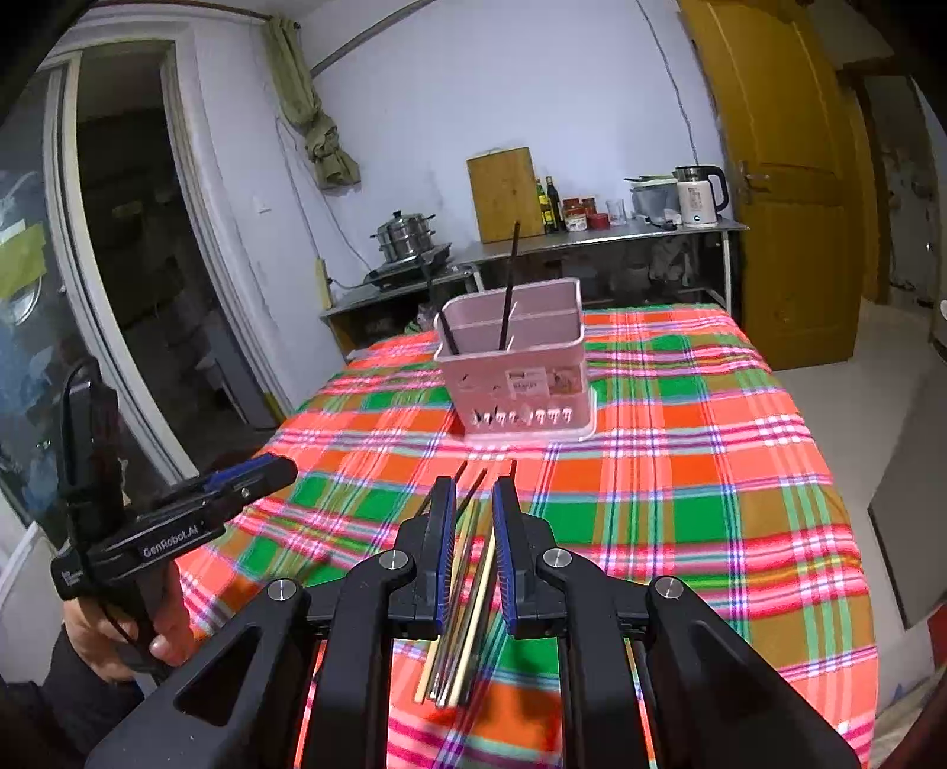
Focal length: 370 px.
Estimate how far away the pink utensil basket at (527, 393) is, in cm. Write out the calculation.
Actual span ≈ 13.9 cm
Edges: (444, 377), (584, 358)
Span in the image = √((584 - 444)² + (377 - 358)²) = 141 px
Distance = focal length · actual span / span in the image = 370 · 13.9 / 141 = 36.5 cm
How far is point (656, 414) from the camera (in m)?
0.351
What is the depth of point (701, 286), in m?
1.385
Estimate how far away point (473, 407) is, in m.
0.384
